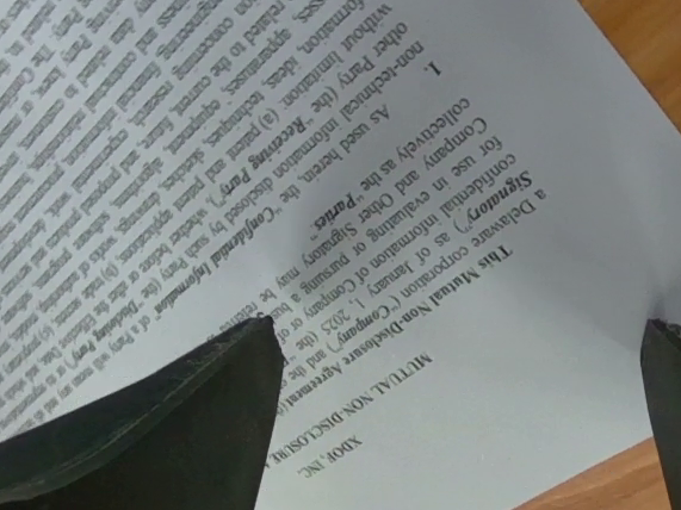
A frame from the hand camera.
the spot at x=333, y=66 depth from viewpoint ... 14.3 cm
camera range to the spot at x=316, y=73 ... 14.5 cm
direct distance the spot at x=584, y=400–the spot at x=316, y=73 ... 8.5 cm
